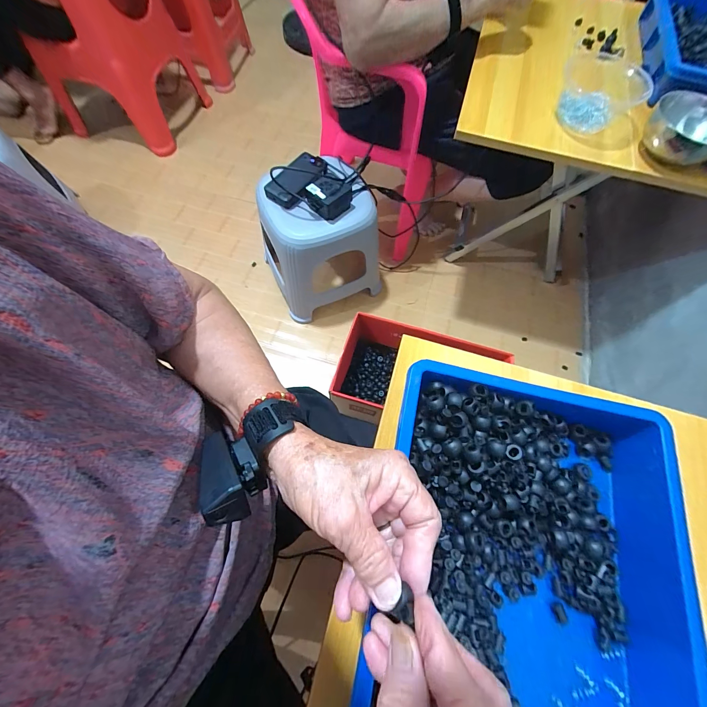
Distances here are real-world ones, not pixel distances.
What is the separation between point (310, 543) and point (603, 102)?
1044 millimetres

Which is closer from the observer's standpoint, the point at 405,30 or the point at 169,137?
the point at 405,30

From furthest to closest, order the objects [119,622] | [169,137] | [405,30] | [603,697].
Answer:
[169,137] → [405,30] → [603,697] → [119,622]

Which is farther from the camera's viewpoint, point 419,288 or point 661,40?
point 419,288

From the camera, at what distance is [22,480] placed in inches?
5.78

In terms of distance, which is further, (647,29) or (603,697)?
(647,29)

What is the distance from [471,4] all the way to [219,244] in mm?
913

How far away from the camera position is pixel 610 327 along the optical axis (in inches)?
33.43

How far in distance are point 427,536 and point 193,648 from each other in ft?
0.714

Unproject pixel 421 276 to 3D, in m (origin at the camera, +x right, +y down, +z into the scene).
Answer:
(0.230, -0.262, 1.027)

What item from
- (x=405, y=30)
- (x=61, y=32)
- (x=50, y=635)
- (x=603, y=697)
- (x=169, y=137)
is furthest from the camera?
(x=169, y=137)

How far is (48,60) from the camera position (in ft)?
3.328

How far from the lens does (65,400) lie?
174 millimetres

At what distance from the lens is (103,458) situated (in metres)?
0.192

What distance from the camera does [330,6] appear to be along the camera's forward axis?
1.830 feet

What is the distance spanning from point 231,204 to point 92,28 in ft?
1.993

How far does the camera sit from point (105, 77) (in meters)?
1.016

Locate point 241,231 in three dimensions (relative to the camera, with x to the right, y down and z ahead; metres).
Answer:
(-0.406, -0.441, 1.095)

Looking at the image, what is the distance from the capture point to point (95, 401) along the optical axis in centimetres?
17.9

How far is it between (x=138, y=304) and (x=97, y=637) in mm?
212

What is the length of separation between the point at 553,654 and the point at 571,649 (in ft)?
0.055

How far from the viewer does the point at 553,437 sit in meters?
0.314

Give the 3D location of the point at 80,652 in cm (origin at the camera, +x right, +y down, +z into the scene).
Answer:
(-16.5, 18.1, 18.3)
